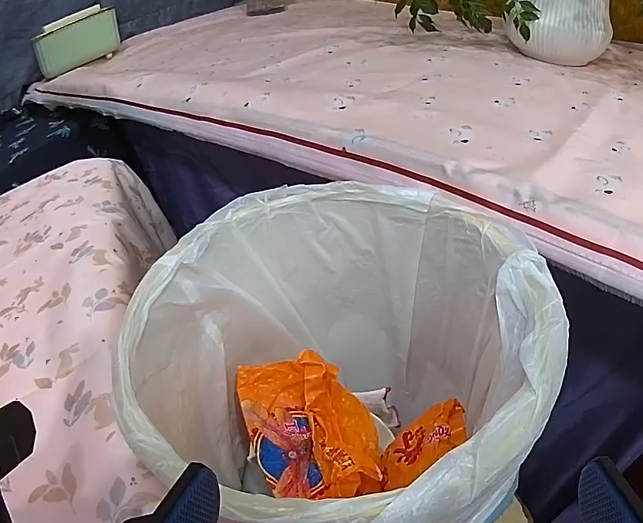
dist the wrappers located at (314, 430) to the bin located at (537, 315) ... 181 mm.
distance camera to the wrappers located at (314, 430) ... 328 mm.
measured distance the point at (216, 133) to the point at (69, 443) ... 342 mm.
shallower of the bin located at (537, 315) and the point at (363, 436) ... The bin located at (537, 315).
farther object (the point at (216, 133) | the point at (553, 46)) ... The point at (553, 46).
